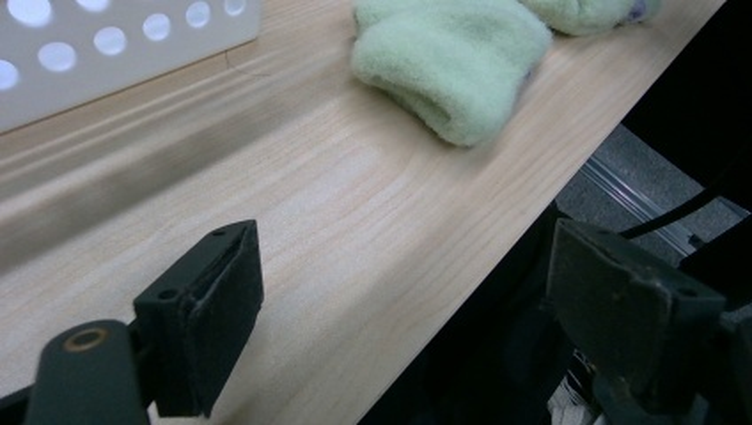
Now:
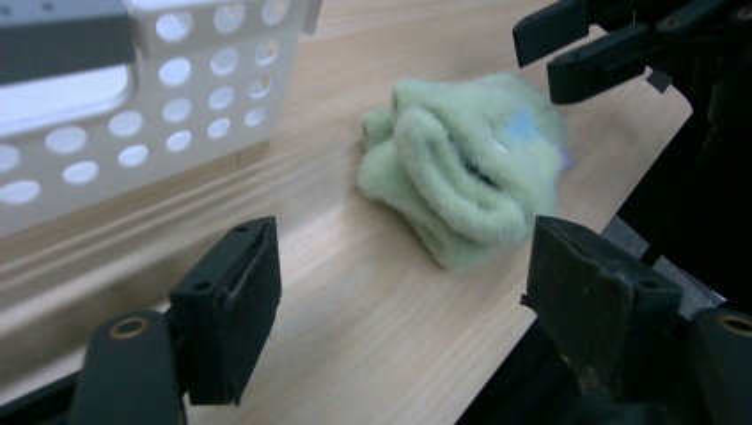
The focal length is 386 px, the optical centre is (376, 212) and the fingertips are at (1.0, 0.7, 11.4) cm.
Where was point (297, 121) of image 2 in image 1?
[286, 21]
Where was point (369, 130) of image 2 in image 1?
[359, 17]
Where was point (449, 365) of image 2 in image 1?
[461, 243]
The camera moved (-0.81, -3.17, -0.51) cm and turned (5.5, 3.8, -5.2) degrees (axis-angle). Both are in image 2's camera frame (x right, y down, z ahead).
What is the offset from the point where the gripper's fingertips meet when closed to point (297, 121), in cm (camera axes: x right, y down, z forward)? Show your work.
Same point in image 1: (286, 21)
Lens distortion: small
Without the rotation = (286, 21) rotated by (-5.5, -3.8, 5.2) degrees = (279, 54)
Shift in y = 54 - 121 = -67 px
Pixels from centre = 54 - 212 = -158 px
Depth = (focal length * move down - pixels from centre * move ahead) / shift = (386 * (-3.17) - (-158) * (-0.51)) / (-67) = (-1223.62 - 80.58) / (-67) = -1304.2 / (-67) = 19.5 cm
Right of the camera = (x - centre x) * depth / focal length = (297 - 376) * 19.5 / 386 = -4.0 cm
Down from the camera = (y - centre y) * depth / focal length = (121 - 212) * 19.5 / 386 = -4.6 cm
From the fingertips = (right, down, depth) - fingertips = (-4.0, -4.6, 19.5) - (1.0, 0.7, 11.4) = (-5.0, -5.3, 8.1) cm
If I closed now, would that point be between the fingertips? no
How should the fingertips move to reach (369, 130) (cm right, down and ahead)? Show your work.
Same point in image 1: (359, 17)
Lens distortion: small
Without the rotation = (359, 17) rotated by (-5.5, -3.8, 5.2) degrees = (350, 59)
Shift in y = 59 - 130 = -71 px
Pixels from centre = 59 - 212 = -153 px
Depth = (focal length * move down - pixels from centre * move ahead) / shift = (386 * (-3.17) - (-153) * (-0.51)) / (-71) = (-1223.62 - 78.03) / (-71) = -1301.65 / (-71) = 18.3 cm
Right of the camera = (x - centre x) * depth / focal length = (369 - 376) * 18.3 / 386 = -0.3 cm
Down from the camera = (y - centre y) * depth / focal length = (130 - 212) * 18.3 / 386 = -3.9 cm
From the fingertips = (right, down, depth) - fingertips = (-0.3, -3.9, 18.3) - (1.0, 0.7, 11.4) = (-1.3, -4.6, 6.9) cm
If I closed now, would that point be between the fingertips? no
